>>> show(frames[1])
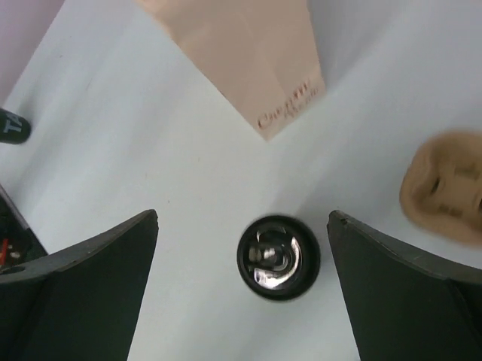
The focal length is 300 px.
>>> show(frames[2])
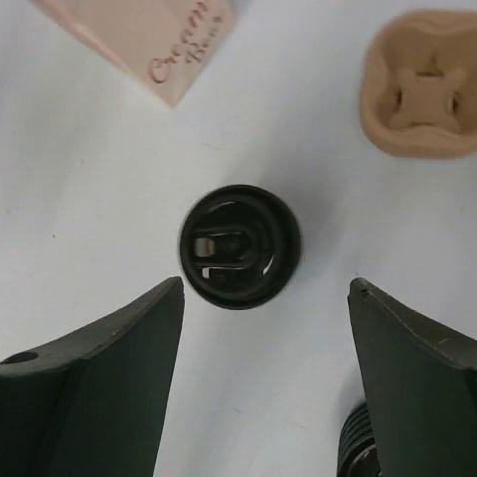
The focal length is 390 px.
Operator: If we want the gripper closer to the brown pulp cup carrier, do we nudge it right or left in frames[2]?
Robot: right
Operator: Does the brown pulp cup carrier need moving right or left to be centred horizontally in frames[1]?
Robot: left
